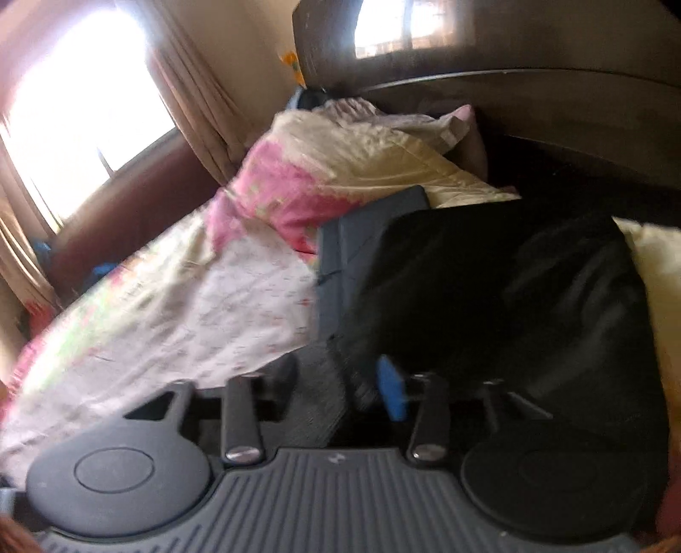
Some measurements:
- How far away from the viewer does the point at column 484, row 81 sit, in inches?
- approximately 14.8 in
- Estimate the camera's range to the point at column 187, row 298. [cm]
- approximately 57.2 cm
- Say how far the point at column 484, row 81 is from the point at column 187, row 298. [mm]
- approximately 654 mm
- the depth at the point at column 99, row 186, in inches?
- approximately 71.9 in
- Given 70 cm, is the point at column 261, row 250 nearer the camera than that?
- yes
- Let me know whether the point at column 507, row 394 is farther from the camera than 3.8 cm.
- yes
